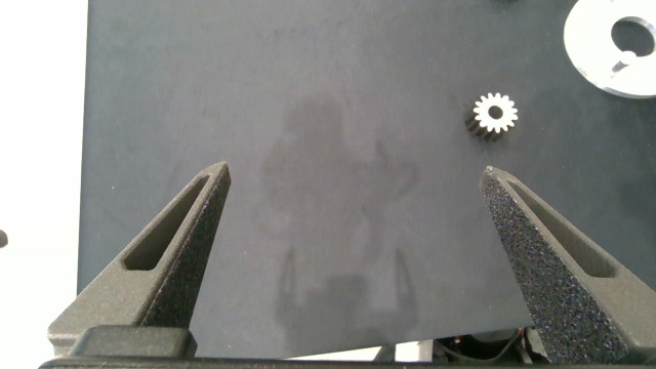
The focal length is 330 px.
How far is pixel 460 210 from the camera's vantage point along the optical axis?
0.329 metres

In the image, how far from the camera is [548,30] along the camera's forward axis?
0.368m

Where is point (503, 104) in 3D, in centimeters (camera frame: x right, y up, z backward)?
(17.3, 7.9, -32.6)

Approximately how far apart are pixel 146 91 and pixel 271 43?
150 millimetres

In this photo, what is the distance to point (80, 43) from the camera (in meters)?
0.385

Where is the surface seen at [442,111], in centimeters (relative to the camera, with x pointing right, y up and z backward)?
(12.1, 7.7, -35.2)

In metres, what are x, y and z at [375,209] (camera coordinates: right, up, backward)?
(0.048, -0.025, -0.333)

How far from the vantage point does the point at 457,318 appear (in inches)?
12.13

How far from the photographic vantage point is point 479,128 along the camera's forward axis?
1.079ft

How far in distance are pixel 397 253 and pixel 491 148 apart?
14.7cm

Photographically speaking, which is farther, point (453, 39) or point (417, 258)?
point (453, 39)

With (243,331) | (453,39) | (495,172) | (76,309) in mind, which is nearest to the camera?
(76,309)

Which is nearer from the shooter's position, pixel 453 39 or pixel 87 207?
pixel 87 207

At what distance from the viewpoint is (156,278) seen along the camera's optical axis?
0.073 metres

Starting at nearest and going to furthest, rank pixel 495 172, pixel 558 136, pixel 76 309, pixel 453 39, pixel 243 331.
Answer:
pixel 76 309 < pixel 495 172 < pixel 243 331 < pixel 558 136 < pixel 453 39

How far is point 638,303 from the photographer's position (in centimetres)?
7.0

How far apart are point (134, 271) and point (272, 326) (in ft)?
0.865

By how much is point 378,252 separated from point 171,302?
0.866 ft

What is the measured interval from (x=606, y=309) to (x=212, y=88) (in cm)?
37.6

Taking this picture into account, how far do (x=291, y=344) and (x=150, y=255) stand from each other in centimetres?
26.0

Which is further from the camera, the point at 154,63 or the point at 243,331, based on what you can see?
the point at 154,63

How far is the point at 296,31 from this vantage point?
380mm

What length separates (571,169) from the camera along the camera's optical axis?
33.3 cm
